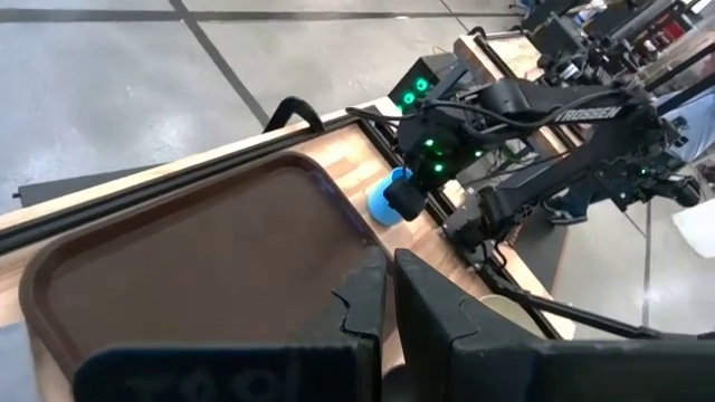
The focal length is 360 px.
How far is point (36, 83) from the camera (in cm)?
134.6
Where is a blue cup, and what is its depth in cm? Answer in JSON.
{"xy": [381, 216], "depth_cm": 70.5}
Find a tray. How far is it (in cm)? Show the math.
Location: (215, 266)
Edges: (40, 339), (359, 216)
Apparent size = sqrt((359 - 40)^2 + (339 - 216)^2) = 342 px
Actual size: about 45.8 cm
Depth = focal length * actual size / apparent size = 360 * 45.8 / 342 = 48.2 cm
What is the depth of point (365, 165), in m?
0.786
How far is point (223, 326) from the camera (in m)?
0.462
